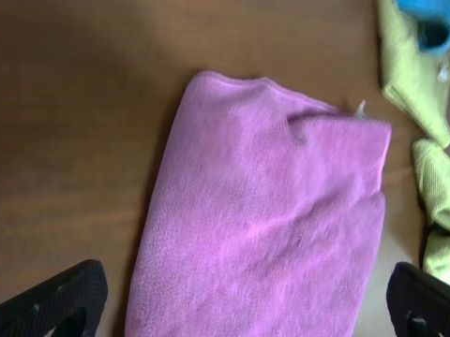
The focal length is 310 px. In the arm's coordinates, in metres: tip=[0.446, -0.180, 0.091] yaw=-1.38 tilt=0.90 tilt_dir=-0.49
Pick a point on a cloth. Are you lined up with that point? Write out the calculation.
Cloth: at (262, 235)
Going straight down, the gripper lands at: (138, 255)
Gap right in the image ~ 0.093 m
Gap up in the image ~ 0.011 m
Image right, in the arm's axes = (cos(yaw), sin(yaw)) = (cos(-1.38), sin(-1.38)) = (0.190, -0.982)
Image up, in the arm's axes = (-sin(yaw), cos(yaw)) = (0.982, 0.190)
Move = gap right * image right + gap up * image up = 0.093 * (0.190, -0.982) + 0.011 * (0.982, 0.190) = (0.028, -0.089) m
New position = tip + move = (0.446, -0.180) + (0.028, -0.089) = (0.474, -0.269) m
Length of the move = sqrt(0.028**2 + (-0.089)**2) = 0.093 m
Lined up (within 0.02 m)? 0.093 >= 0.02, so no
